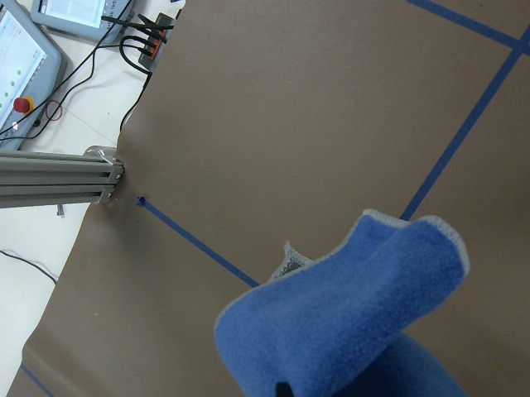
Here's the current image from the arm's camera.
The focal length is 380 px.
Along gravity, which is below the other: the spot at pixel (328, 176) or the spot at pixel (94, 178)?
the spot at pixel (328, 176)
